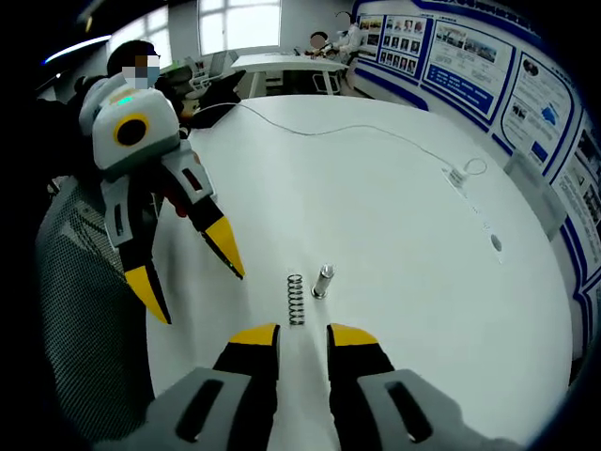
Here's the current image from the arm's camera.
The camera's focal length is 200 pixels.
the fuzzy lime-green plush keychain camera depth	not in view
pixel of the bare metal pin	322,281
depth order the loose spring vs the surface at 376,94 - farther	the surface at 376,94
